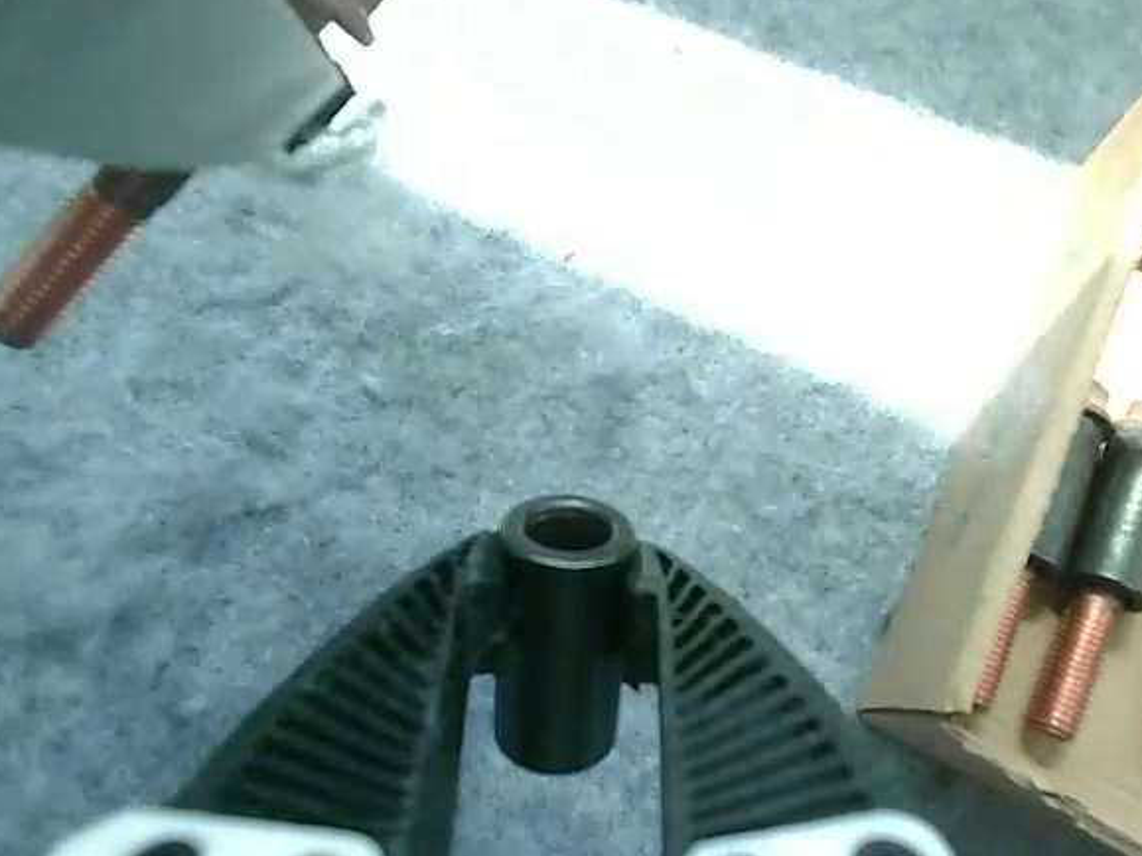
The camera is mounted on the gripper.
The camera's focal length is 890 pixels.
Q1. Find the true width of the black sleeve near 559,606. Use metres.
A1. Just about 0.015 m.

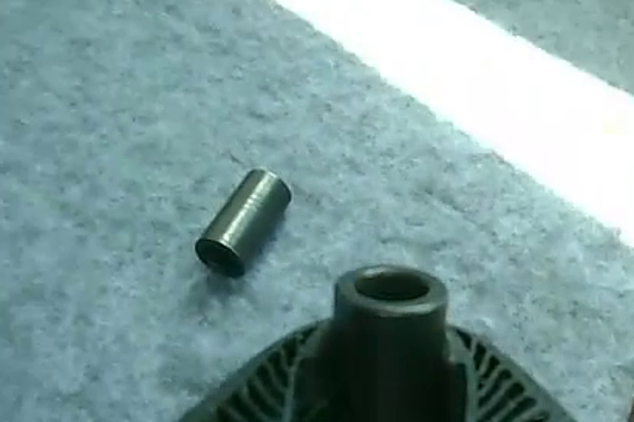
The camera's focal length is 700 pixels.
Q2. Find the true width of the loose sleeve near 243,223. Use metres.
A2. Just about 0.017 m.

